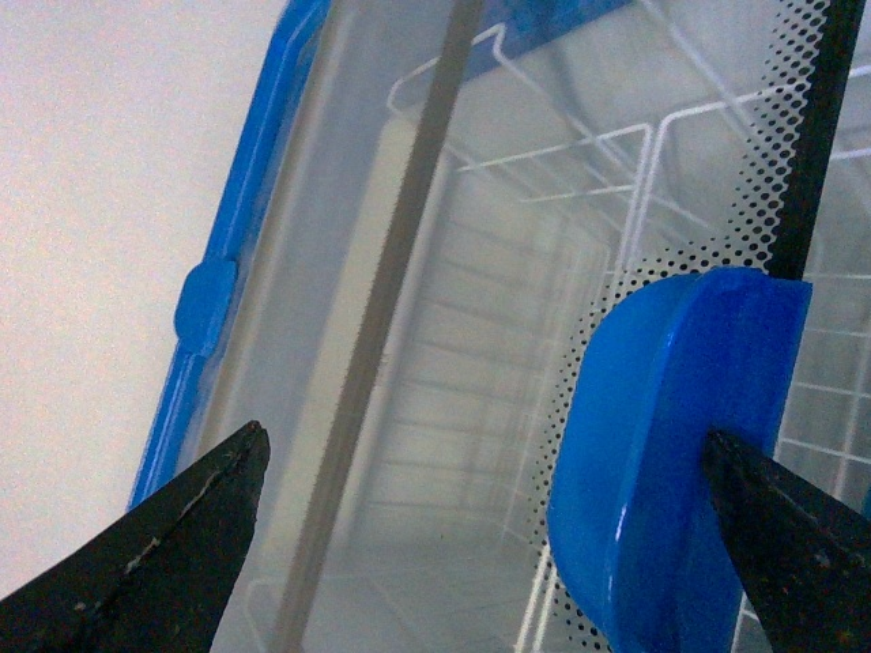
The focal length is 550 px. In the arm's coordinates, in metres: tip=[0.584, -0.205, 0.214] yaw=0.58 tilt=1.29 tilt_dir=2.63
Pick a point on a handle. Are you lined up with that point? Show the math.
Handle: at (681, 448)
Spot straight below the gripper: (544, 461)
Offset right in the image ≈ 0.025 m
Offset up in the image ≈ -0.001 m
Image right, in the arm's axes = (cos(yaw), sin(yaw)) = (cos(0.58), sin(0.58)) = (0.836, 0.548)
Image up, in the arm's axes = (-sin(yaw), cos(yaw)) = (-0.548, 0.836)
Move = offset right · image right + offset up · image up = 0.025 · (0.836, 0.548) + (-0.001) · (-0.548, 0.836) = (0.021, 0.013) m
Goal = tip + move = (0.584, -0.205) + (0.021, 0.013) = (0.605, -0.192) m
Distance to move = √(0.021² + 0.013²) = 0.025 m
Lined up (within 0.02 m)? 0.025 ≥ 0.02, so no
